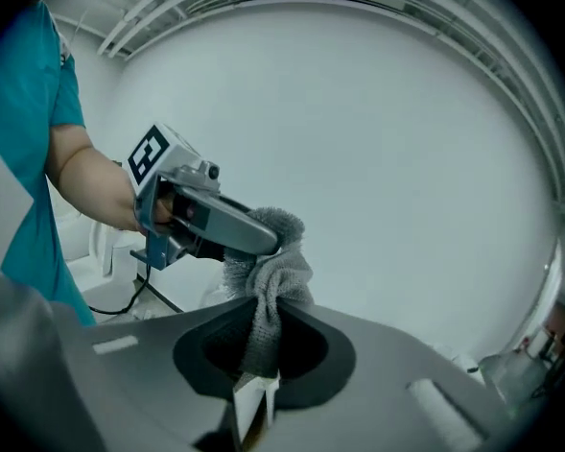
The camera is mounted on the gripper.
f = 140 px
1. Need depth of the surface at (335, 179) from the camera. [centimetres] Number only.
57.5
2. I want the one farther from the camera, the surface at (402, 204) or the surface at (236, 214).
surface at (402, 204)
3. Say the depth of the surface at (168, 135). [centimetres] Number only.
10.3
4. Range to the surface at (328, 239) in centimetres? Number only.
61.1
